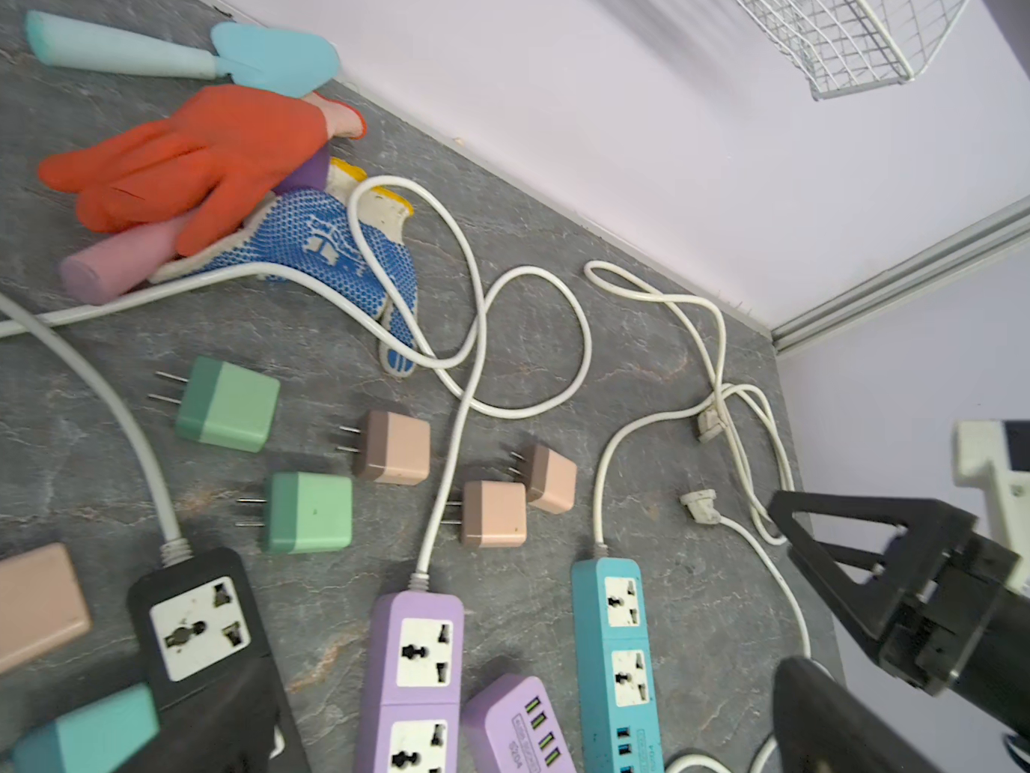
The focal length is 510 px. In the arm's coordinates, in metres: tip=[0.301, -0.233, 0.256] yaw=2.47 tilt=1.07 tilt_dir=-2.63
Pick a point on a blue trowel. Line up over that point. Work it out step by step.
Blue trowel: at (174, 55)
Where the gripper would land: (249, 691)
Gap right in the picture ~ -0.133 m
Gap up in the picture ~ 0.365 m
Picture right, in the arm's axes = (cos(yaw), sin(yaw)) = (cos(2.47), sin(2.47)) = (-0.783, 0.622)
Picture up, in the arm's axes = (-sin(yaw), cos(yaw)) = (-0.622, -0.783)
Move = gap right * picture right + gap up * picture up = -0.133 * (-0.783, 0.622) + 0.365 * (-0.622, -0.783) = (-0.123, -0.369) m
Goal = tip + move = (0.301, -0.233) + (-0.123, -0.369) = (0.178, -0.602) m
Length of the move = sqrt((-0.123)**2 + (-0.369)**2) = 0.389 m
Lined up to begin with (within 0.02 m)? 0.389 >= 0.02, so no
